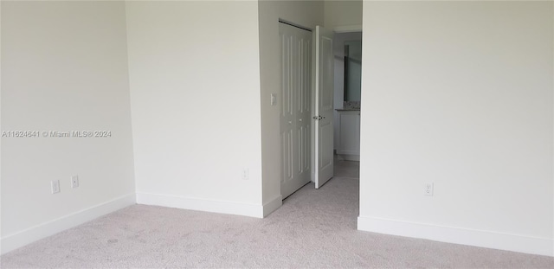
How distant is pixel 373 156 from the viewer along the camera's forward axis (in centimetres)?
332

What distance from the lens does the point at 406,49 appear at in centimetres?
311

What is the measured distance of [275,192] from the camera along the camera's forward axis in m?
4.06

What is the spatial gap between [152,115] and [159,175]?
2.00 ft

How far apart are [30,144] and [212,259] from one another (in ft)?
5.56

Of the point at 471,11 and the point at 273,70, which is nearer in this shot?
the point at 471,11

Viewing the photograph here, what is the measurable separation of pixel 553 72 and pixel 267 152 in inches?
91.0

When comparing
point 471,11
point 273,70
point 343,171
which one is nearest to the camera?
point 471,11

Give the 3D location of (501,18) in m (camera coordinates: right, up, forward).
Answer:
(1.57, 0.81, 2.85)

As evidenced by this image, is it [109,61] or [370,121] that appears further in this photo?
[109,61]

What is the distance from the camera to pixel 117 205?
159 inches

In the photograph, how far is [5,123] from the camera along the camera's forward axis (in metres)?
2.99

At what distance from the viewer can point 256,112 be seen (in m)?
3.68

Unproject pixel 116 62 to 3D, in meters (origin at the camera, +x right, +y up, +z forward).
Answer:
(-1.55, 0.70, 3.96)

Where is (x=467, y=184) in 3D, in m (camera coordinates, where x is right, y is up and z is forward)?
(1.43, -0.38, 3.06)

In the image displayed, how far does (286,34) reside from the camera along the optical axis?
4176mm

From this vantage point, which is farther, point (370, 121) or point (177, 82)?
point (177, 82)

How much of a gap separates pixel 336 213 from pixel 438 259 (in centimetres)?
118

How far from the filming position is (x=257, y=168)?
3746 mm

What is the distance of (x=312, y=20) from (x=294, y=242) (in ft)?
9.10

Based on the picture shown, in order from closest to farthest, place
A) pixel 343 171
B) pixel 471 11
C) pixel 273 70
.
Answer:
1. pixel 471 11
2. pixel 273 70
3. pixel 343 171

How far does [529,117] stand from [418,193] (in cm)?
94

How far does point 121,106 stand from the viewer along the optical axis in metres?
4.06
